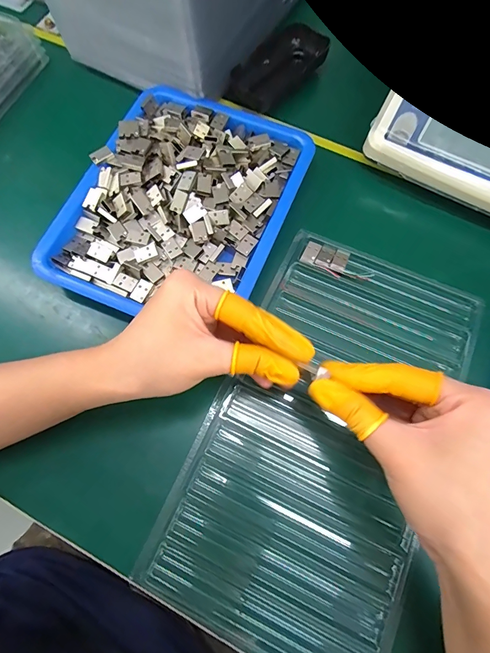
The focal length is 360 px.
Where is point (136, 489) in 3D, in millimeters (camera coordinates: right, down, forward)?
(-77, 116, 254)

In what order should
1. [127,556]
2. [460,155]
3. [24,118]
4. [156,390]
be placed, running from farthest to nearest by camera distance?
1. [24,118]
2. [460,155]
3. [127,556]
4. [156,390]

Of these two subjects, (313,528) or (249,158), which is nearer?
(313,528)

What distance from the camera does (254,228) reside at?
29.9cm

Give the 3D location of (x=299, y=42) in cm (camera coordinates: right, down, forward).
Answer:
(5.7, -29.7, 37.4)

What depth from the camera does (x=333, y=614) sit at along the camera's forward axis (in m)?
0.23

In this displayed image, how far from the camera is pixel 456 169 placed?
11.69 inches

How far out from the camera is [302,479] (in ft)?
0.87

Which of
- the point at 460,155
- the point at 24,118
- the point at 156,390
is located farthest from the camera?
the point at 24,118

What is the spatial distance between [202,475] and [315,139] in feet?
0.98

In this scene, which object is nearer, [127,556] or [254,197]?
[127,556]

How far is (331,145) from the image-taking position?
0.33 meters

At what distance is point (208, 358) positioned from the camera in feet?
0.68

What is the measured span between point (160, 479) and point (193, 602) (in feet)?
0.26

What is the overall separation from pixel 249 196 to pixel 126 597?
0.40 meters

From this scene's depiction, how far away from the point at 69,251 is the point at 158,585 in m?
0.25

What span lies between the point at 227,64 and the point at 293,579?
0.43 m

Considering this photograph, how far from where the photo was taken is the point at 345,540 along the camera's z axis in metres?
0.25

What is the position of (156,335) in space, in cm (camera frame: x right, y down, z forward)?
(-5.0, 0.5, 20.2)

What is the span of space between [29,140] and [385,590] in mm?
492

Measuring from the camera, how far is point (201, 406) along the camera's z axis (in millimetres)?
268

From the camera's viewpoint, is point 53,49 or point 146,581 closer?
point 146,581

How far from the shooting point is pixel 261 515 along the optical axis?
0.26 meters
